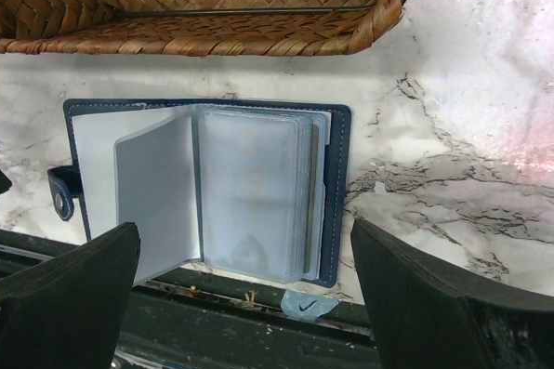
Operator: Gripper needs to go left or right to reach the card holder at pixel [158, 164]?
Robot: Left
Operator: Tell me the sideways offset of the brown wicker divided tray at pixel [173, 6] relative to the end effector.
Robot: Left by 38 millimetres
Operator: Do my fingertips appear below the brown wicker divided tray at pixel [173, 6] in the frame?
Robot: Yes
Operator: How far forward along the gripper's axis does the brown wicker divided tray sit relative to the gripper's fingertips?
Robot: 112 millimetres
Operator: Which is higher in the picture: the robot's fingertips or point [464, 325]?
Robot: The robot's fingertips
